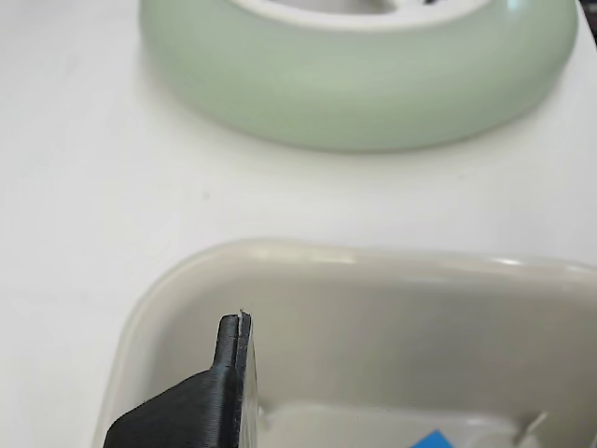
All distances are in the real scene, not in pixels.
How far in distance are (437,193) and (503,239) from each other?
4.4 centimetres

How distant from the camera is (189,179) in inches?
13.69

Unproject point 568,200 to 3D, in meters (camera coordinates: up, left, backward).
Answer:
(0.014, -0.137, -0.325)

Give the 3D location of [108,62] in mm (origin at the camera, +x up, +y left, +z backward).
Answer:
(117, 147, -422)

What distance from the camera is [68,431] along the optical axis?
0.26m

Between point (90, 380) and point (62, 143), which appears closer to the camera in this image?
point (90, 380)

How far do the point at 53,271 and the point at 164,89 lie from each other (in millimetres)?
145

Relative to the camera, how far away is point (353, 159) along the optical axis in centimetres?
35.0

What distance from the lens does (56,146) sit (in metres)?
0.37

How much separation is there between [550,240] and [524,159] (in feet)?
0.18

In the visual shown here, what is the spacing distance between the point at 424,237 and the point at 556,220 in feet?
0.24

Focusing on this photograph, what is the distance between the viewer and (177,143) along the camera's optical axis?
0.37 m

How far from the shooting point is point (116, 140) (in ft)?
1.22

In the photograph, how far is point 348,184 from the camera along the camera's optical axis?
13.35 inches

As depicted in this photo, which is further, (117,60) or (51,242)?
(117,60)

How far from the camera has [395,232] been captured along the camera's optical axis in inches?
12.54
